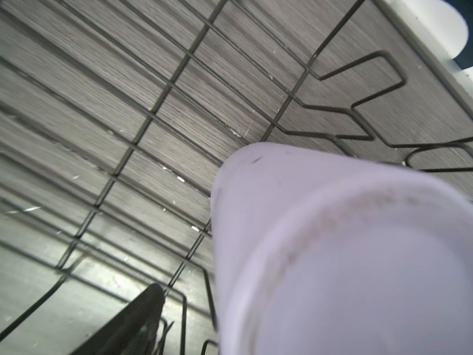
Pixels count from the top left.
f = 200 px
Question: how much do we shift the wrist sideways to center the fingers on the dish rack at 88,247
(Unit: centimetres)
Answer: 14.6 centimetres left

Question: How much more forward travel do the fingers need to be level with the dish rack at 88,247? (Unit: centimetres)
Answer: 6.1 centimetres

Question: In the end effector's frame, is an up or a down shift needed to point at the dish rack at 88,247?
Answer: down

